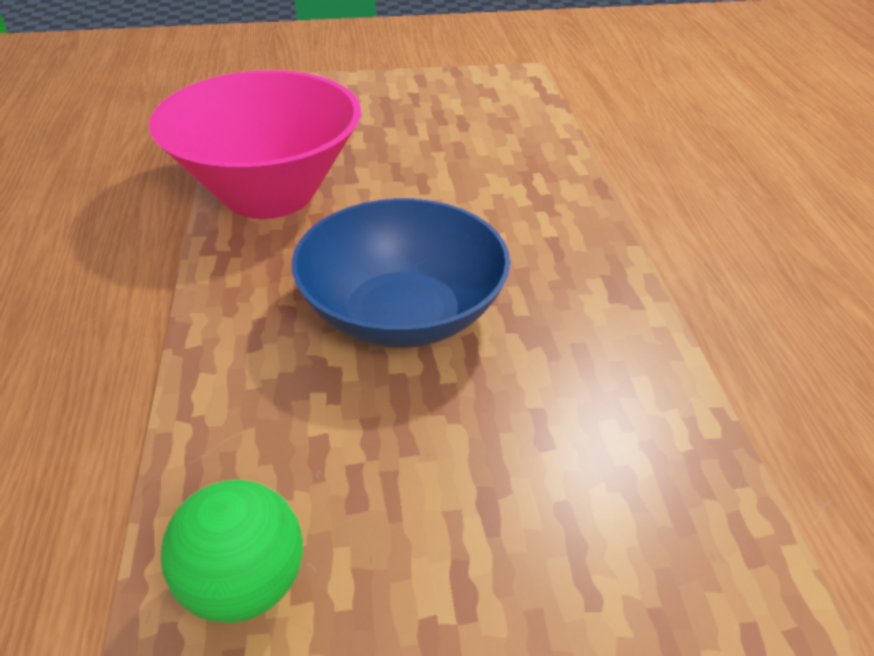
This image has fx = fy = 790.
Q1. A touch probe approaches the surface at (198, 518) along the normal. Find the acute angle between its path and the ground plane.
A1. 70°

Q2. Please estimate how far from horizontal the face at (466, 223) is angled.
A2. 69°

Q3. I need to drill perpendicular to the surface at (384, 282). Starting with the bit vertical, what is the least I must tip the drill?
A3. 3°

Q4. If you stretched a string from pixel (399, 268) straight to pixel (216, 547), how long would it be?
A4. 9.7 inches

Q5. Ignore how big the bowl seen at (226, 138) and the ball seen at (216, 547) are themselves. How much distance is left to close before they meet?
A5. 8.8 inches

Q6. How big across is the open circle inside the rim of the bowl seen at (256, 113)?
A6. 5.2 inches

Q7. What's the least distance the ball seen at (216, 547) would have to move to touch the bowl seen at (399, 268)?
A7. 4.1 inches

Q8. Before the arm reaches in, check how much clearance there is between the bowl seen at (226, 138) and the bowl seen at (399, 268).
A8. 1.6 inches

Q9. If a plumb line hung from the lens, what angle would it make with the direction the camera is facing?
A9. 48°

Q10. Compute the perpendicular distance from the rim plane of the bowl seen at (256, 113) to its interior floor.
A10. 2.4 inches

